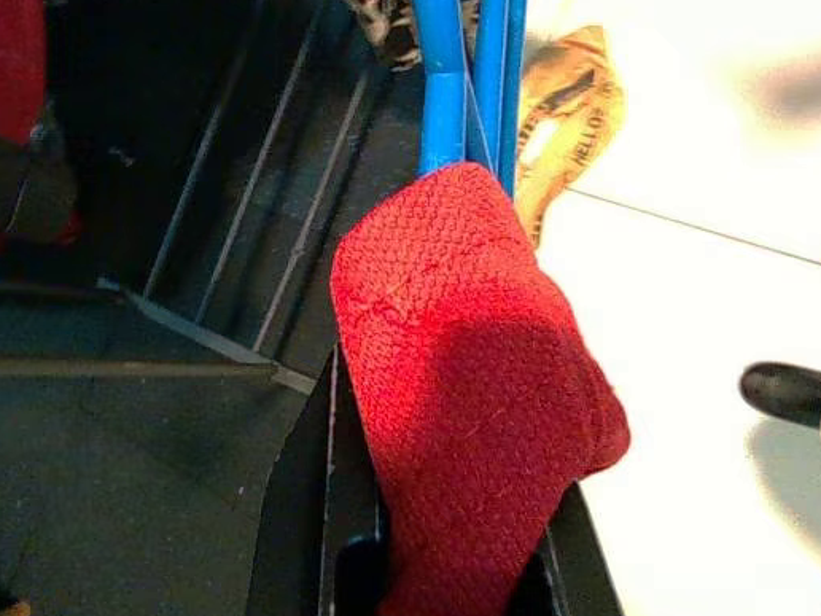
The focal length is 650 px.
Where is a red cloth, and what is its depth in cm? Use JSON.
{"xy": [487, 408], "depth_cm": 6.1}
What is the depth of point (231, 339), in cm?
102.5
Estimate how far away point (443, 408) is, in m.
0.063
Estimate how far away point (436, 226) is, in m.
0.072
